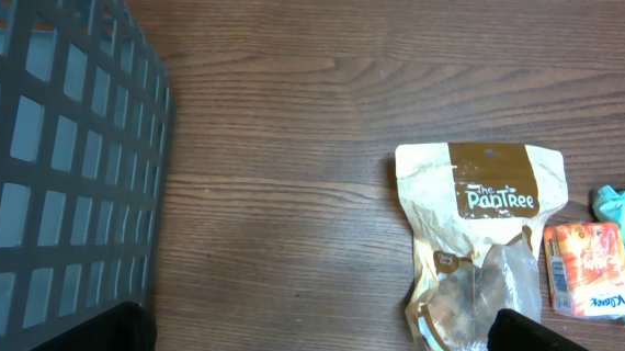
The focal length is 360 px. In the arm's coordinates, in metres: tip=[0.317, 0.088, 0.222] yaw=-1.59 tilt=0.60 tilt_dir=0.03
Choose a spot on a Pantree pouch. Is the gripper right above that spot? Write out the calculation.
Pantree pouch: pixel (481, 190)
Going straight down, the gripper lands at: (324, 272)
Gap right in the picture ≈ 0.125 m
Gap up in the picture ≈ 0.068 m
Picture right, in the arm's axes = (cos(yaw), sin(yaw)) = (cos(-1.59), sin(-1.59)) = (-0.019, -1.000)
Picture up, in the arm's axes = (-sin(yaw), cos(yaw)) = (1.000, -0.019)
Move = gap right · picture right + gap up · picture up = 0.125 · (-0.019, -1.000) + 0.068 · (1.000, -0.019) = (0.066, -0.126) m
Target = tip + move = (0.317, 0.088) + (0.066, -0.126) = (0.383, -0.038) m
Length of the move = √(0.066² + (-0.126)²) = 0.142 m
Lined up (within 0.02 m)? 0.142 ≥ 0.02, so no
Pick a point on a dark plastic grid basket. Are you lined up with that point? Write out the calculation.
Dark plastic grid basket: pixel (71, 108)
Going straight down, the gripper lands at: (324, 272)
Gap right in the picture ≈ -0.125 m
Gap up in the picture ≈ 0.089 m
Picture right, in the arm's axes = (cos(yaw), sin(yaw)) = (cos(-1.59), sin(-1.59)) = (-0.019, -1.000)
Picture up, in the arm's axes = (-sin(yaw), cos(yaw)) = (1.000, -0.019)
Move = gap right · picture right + gap up · picture up = -0.125 · (-0.019, -1.000) + 0.089 · (1.000, -0.019) = (0.091, 0.123) m
Target = tip + move = (0.317, 0.088) + (0.091, 0.123) = (0.408, 0.211) m
Length of the move = √(0.091² + 0.123²) = 0.153 m
Lined up (within 0.02 m)? 0.153 ≥ 0.02, so no
